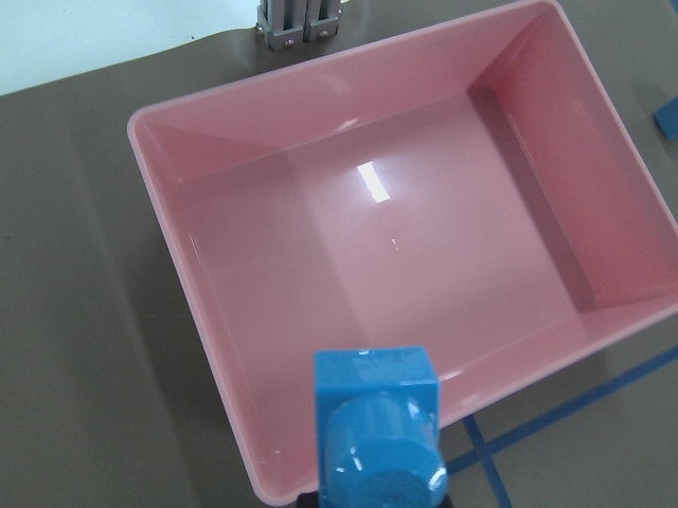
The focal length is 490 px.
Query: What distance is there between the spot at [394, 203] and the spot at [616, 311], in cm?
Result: 19.5 cm
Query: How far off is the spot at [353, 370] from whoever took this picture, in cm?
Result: 13.7 cm
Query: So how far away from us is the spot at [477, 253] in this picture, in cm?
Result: 42.3 cm
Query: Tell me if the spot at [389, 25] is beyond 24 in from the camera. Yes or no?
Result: No
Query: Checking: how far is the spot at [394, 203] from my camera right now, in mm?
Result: 422 mm
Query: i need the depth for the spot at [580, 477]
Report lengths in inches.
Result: 15.5 in
